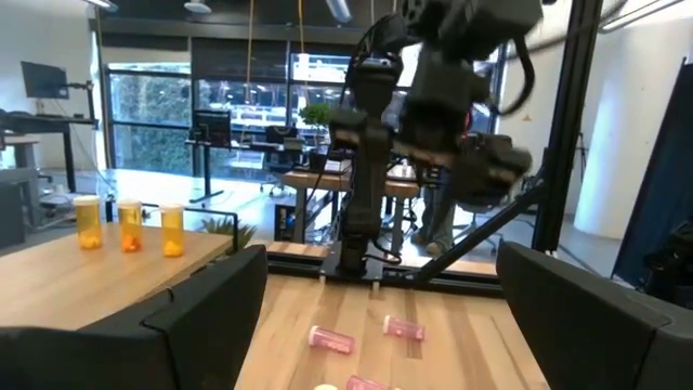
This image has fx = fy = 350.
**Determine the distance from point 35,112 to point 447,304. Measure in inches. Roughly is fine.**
176 inches

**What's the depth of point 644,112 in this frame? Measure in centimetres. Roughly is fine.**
347 centimetres

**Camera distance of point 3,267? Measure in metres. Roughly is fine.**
0.35 metres

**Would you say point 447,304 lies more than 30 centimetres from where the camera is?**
yep

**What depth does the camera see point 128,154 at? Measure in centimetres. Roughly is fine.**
469 centimetres

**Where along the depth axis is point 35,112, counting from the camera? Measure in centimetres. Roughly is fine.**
346 centimetres

